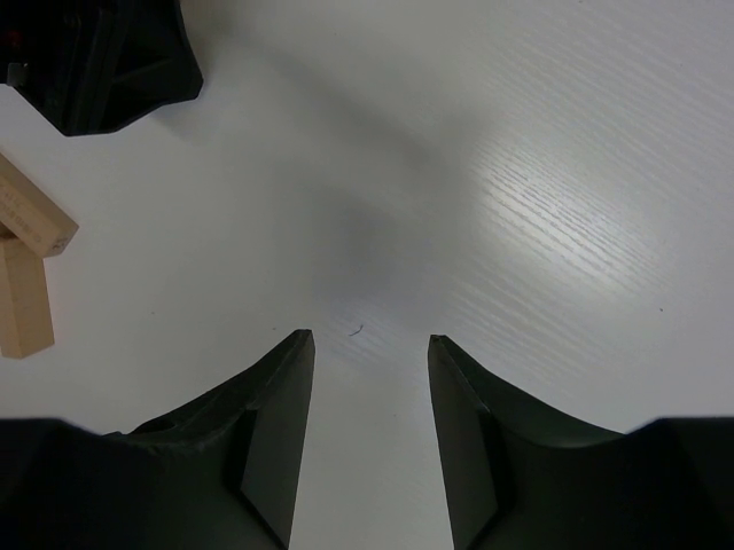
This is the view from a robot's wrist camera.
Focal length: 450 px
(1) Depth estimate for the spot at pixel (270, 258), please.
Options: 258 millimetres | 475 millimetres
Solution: 258 millimetres
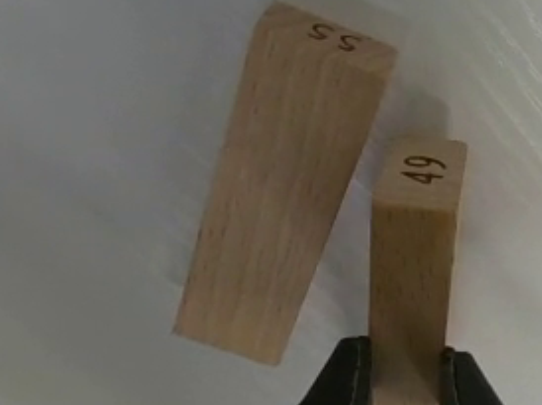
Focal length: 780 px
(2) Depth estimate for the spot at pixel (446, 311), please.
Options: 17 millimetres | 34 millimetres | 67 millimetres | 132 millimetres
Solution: 132 millimetres
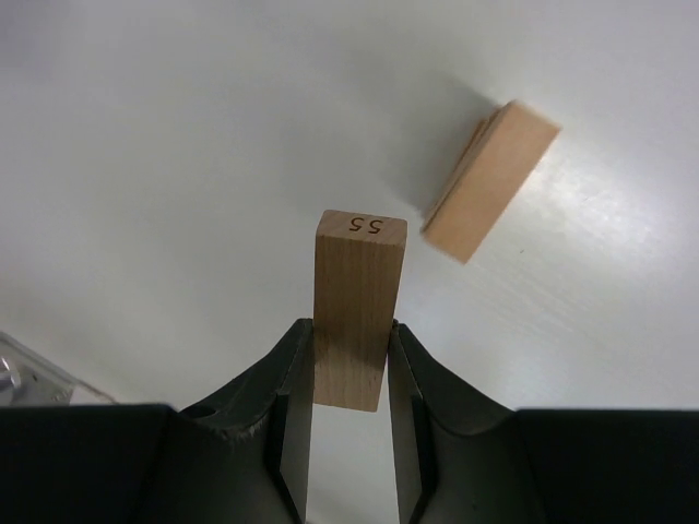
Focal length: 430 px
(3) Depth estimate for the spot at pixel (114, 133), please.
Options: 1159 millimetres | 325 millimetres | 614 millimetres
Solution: 325 millimetres
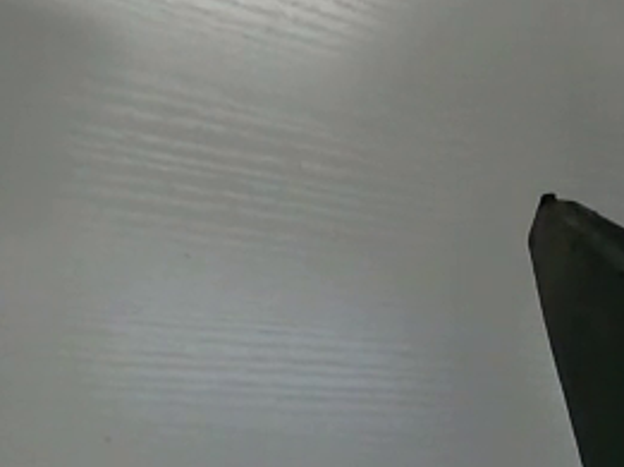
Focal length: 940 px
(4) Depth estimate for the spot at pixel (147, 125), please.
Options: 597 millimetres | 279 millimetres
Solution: 279 millimetres
